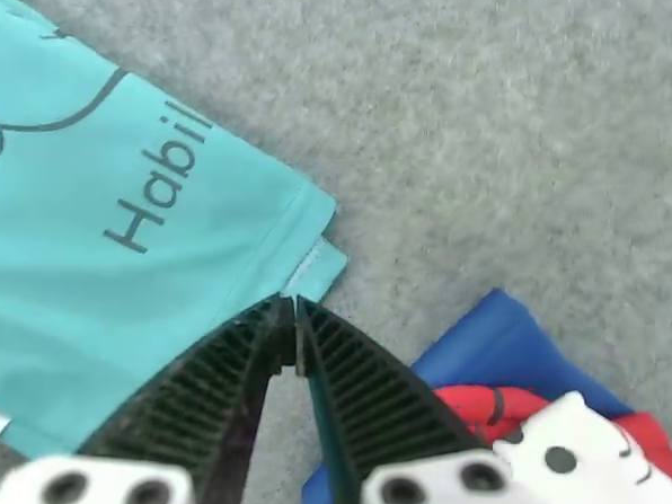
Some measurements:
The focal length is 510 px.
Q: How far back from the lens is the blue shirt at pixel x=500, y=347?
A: 0.218 metres.
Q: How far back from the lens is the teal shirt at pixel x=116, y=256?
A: 0.194 metres.
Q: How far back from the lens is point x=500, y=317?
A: 0.219 metres.
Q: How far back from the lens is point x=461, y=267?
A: 0.234 metres.
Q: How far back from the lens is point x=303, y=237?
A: 0.207 metres.
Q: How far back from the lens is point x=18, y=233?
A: 0.187 metres.
